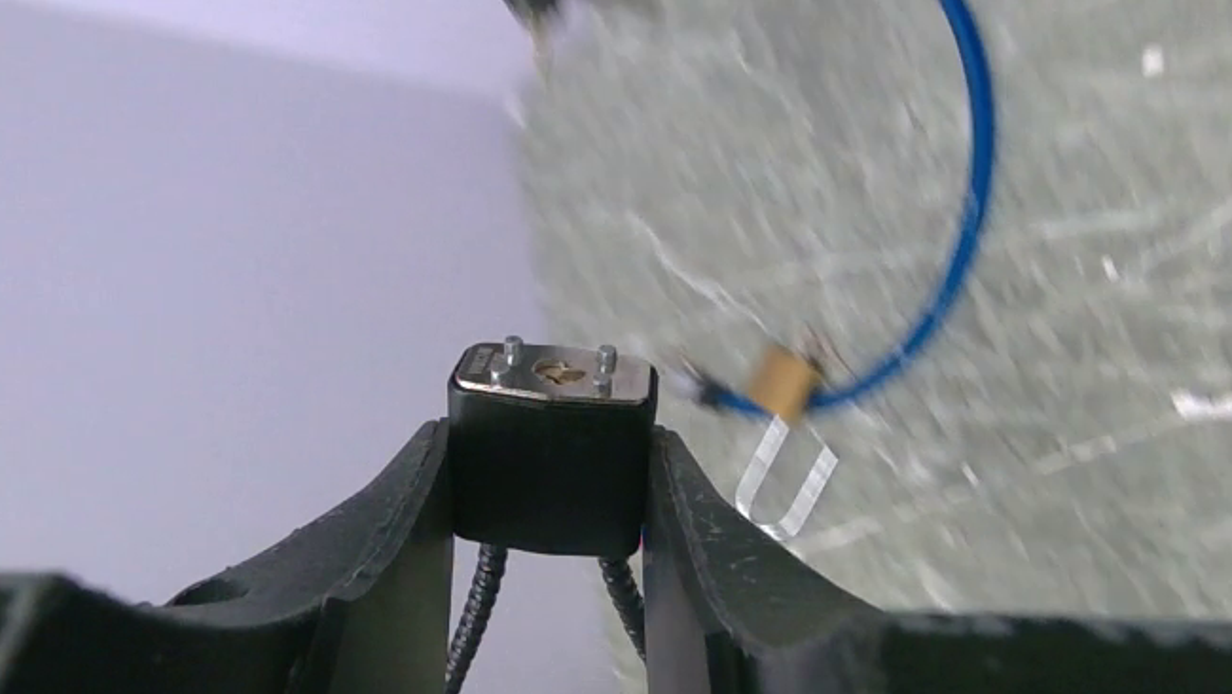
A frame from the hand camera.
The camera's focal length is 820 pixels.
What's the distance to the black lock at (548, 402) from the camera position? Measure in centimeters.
12.8

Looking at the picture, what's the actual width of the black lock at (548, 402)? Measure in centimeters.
3.2

